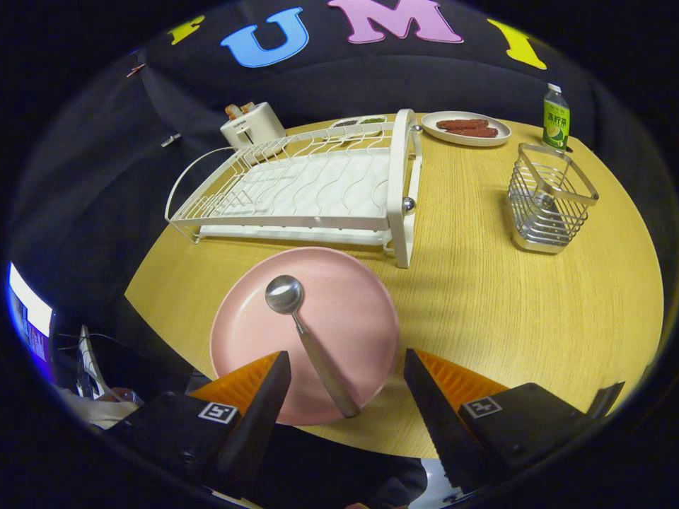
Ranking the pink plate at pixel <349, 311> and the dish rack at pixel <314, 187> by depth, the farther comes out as the dish rack.
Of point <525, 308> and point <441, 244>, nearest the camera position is point <525, 308>.
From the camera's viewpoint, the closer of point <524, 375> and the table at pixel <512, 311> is point <524, 375>.
